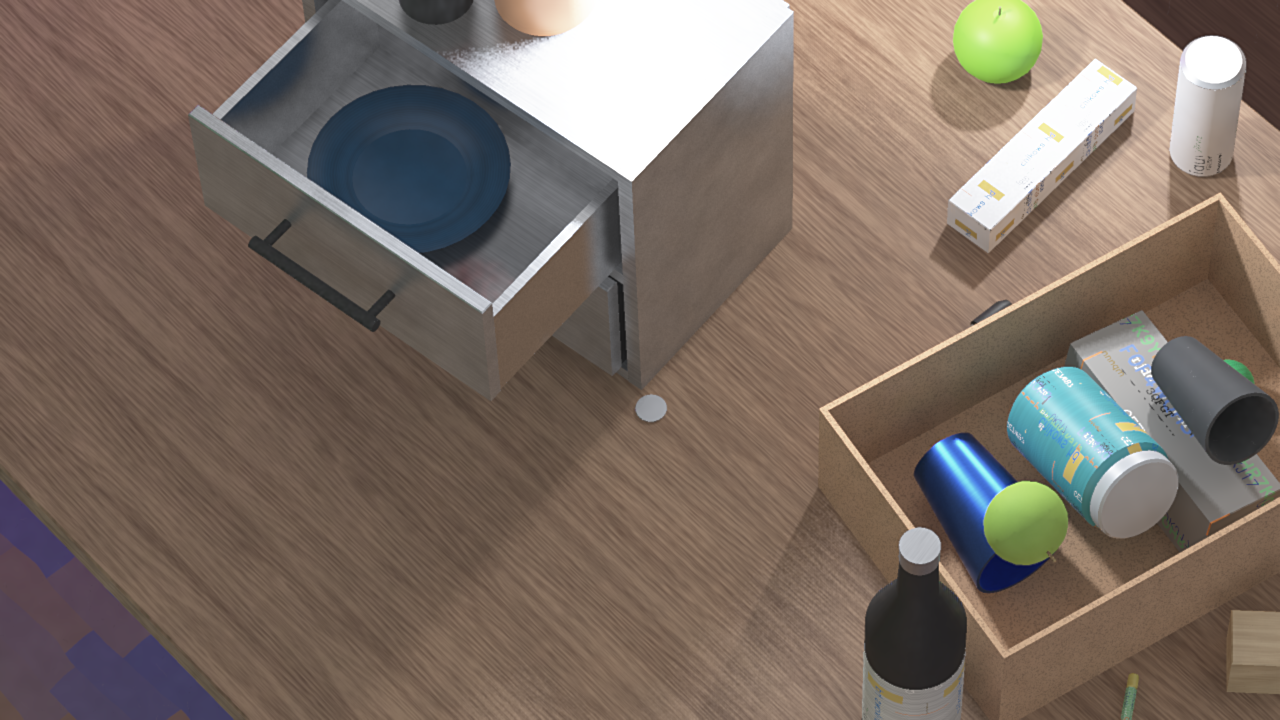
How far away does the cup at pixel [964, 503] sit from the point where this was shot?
~3.70 m
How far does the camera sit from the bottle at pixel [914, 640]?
~3.48 m
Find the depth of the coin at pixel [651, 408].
~3.83 m
